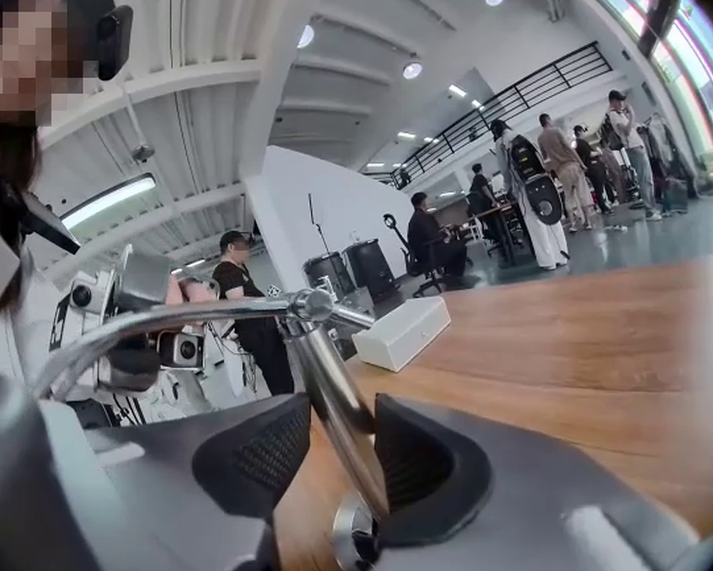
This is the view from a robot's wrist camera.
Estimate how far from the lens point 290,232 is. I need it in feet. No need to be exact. 10
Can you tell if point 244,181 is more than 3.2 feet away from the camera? yes
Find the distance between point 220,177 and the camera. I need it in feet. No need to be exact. 7
